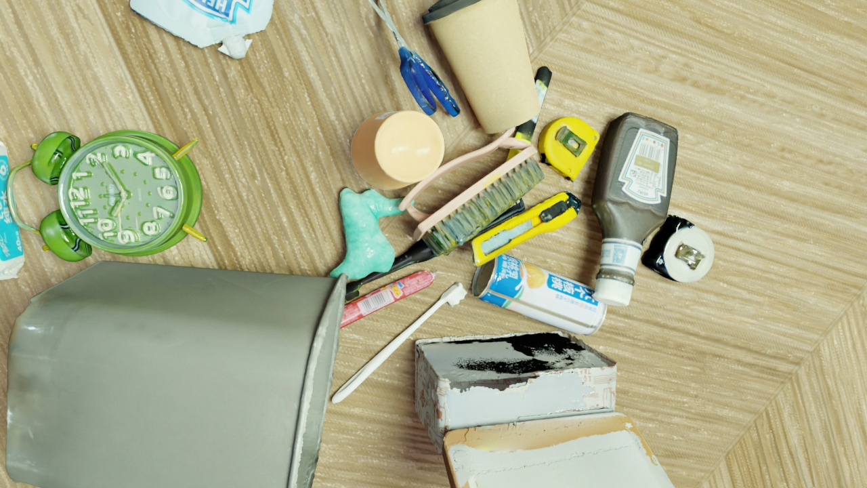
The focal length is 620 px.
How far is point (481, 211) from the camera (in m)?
0.570
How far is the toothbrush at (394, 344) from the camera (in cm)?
64.5
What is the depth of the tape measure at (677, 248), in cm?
68.9
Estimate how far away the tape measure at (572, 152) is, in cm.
64.8
